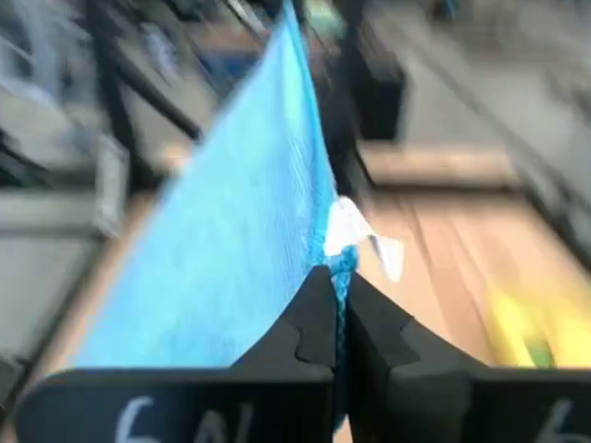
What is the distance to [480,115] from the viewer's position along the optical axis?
3019mm

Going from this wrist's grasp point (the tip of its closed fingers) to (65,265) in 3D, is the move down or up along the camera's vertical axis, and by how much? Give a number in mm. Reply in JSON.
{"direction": "down", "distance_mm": 46}

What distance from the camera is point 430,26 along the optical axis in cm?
422.6

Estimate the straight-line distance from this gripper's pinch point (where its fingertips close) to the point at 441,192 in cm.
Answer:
69.6

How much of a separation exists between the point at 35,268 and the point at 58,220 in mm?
121

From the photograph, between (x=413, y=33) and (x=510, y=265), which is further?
(x=413, y=33)

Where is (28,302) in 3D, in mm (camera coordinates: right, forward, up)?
(-354, 536, -107)

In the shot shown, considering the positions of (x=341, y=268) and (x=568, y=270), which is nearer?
(x=341, y=268)

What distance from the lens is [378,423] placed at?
66mm

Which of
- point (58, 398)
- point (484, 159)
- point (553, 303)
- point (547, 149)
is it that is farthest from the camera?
point (547, 149)

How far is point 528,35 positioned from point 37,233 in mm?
4938

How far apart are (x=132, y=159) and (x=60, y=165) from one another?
18.8 centimetres

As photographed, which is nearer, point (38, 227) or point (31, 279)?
point (31, 279)

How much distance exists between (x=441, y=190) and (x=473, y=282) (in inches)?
9.23

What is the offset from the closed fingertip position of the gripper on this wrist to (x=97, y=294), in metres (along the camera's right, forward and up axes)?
(-0.281, 0.438, -0.081)

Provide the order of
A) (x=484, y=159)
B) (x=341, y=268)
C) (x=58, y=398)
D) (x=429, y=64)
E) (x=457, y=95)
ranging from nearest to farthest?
(x=58, y=398)
(x=341, y=268)
(x=484, y=159)
(x=457, y=95)
(x=429, y=64)

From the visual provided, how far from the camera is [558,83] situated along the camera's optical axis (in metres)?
3.707

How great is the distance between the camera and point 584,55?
151.80 inches

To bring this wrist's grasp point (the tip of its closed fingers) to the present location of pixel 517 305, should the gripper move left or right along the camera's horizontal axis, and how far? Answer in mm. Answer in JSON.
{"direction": "right", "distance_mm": 254}

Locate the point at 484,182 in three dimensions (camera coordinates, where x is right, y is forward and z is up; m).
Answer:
(0.362, 0.756, 0.074)

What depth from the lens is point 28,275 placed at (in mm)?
578

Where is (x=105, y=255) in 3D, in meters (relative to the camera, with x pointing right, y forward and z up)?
(-0.289, 0.614, -0.052)

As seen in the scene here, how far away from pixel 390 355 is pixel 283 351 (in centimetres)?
1.7

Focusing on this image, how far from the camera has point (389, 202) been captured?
735 mm

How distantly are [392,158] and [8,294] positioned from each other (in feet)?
2.298

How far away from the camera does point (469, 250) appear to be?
24.67 inches

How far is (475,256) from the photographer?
2.010 feet
